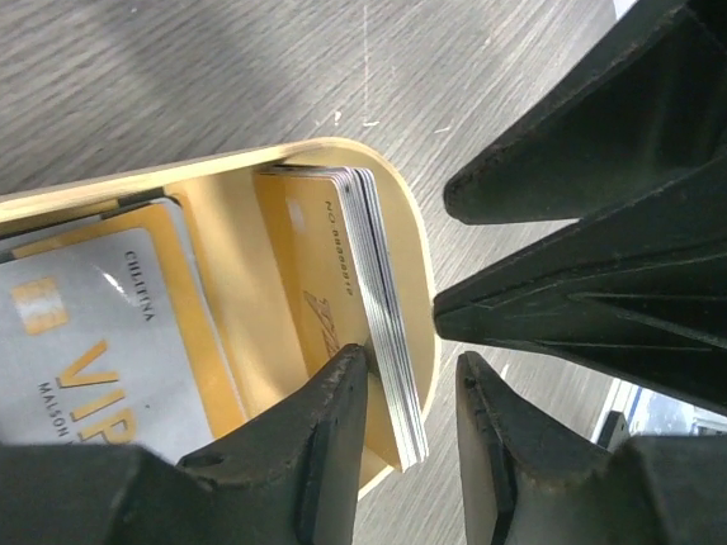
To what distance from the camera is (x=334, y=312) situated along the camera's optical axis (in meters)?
0.150

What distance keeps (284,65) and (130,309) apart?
0.096m

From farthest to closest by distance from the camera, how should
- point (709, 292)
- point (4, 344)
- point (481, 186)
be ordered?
point (481, 186), point (4, 344), point (709, 292)

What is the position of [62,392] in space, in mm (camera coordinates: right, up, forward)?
(-66, -26, 126)

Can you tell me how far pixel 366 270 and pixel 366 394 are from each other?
0.032 meters

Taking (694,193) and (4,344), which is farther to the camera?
(4,344)

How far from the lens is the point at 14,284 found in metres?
0.118

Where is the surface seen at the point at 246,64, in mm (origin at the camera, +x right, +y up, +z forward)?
(-35, 64, 174)

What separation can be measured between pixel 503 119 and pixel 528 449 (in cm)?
24.4

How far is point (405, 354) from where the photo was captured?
143mm

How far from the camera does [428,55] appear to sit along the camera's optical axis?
237mm

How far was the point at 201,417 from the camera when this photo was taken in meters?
0.151

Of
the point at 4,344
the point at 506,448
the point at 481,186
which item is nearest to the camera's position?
the point at 506,448

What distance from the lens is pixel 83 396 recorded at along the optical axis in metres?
0.129

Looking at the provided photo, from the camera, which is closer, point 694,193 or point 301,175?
point 694,193

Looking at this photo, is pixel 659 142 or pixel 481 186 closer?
pixel 659 142

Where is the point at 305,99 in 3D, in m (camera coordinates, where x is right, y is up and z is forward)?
(-0.019, 0.059, 0.192)

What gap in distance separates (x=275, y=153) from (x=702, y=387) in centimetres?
10.9

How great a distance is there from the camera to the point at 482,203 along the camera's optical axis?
14.5 cm

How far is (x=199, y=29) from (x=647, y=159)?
0.127 m

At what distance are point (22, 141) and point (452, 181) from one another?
0.336 ft

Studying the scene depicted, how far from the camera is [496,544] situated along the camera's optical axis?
0.068 metres

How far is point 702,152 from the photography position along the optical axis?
0.395ft
